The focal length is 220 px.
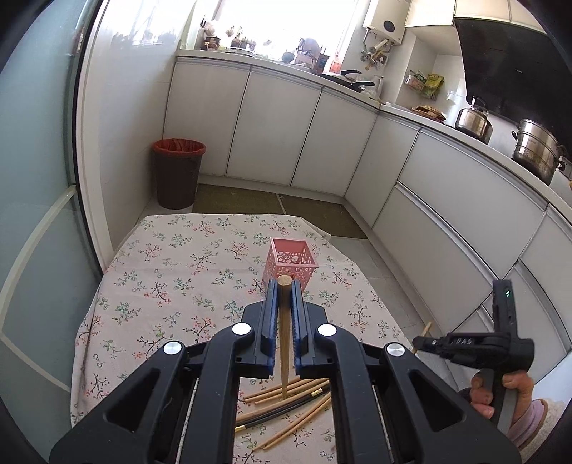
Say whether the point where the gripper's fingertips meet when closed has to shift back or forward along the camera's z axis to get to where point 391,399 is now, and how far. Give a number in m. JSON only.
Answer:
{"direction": "back", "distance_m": 0.081}

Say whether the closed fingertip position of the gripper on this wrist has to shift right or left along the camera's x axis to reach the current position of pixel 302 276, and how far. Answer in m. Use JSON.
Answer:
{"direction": "right", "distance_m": 0.029}

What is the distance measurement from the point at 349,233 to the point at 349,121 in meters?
0.68

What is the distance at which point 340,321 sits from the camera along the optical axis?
412mm

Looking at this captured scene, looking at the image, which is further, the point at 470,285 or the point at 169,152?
the point at 169,152

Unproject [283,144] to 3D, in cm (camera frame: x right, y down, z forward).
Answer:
(-1.6, -50.5, 117.7)

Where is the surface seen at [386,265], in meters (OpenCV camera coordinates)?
(0.545, 0.170, 1.102)

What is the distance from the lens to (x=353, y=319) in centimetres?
42.5

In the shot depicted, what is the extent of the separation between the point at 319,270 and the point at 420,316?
68.6cm

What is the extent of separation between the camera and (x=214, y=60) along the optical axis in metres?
0.80

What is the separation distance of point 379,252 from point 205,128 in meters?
1.18

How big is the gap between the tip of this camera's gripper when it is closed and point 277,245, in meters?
0.29

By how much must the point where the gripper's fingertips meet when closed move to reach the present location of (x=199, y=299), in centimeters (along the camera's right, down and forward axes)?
(-15.6, 8.5, 23.5)

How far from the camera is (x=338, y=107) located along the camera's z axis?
1089mm

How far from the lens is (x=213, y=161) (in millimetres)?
1150

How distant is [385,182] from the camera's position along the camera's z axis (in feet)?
3.62

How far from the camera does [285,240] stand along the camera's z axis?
0.41 meters

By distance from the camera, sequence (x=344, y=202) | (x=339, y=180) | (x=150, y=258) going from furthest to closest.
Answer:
(x=344, y=202), (x=339, y=180), (x=150, y=258)

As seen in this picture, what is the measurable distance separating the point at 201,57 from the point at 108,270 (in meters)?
1.04

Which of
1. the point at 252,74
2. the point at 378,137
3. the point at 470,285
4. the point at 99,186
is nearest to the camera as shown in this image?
the point at 99,186

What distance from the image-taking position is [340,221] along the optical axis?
1355 millimetres

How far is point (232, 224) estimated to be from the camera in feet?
1.83

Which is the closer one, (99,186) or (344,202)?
(99,186)

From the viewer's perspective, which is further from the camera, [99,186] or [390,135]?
[390,135]

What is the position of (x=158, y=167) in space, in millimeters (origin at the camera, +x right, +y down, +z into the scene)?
(-578, -299, 846)

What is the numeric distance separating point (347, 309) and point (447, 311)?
581 millimetres

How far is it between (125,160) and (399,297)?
4.190 ft
